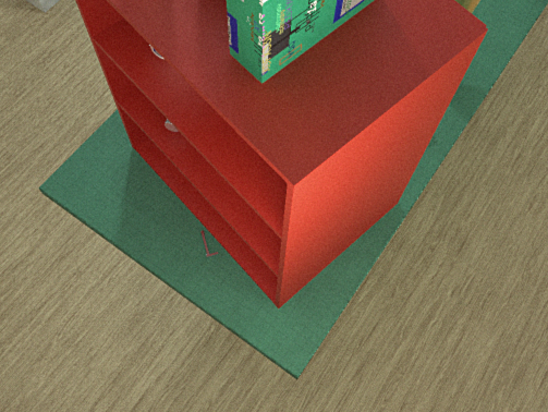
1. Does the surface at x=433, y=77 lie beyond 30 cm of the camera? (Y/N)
Y.
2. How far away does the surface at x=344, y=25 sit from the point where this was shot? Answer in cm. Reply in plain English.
The depth of the surface at x=344, y=25 is 68.6 cm.
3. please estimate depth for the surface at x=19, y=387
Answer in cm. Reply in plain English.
In this image, the depth of the surface at x=19, y=387 is roughly 165.1 cm.
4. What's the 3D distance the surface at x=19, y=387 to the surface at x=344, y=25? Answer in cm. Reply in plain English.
Taking depth into account, the surface at x=19, y=387 and the surface at x=344, y=25 are 141.3 cm apart.
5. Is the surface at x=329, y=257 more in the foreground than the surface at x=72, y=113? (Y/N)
Y.
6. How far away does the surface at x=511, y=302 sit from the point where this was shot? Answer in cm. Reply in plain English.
The camera's distance to the surface at x=511, y=302 comes out to 177.4 cm.
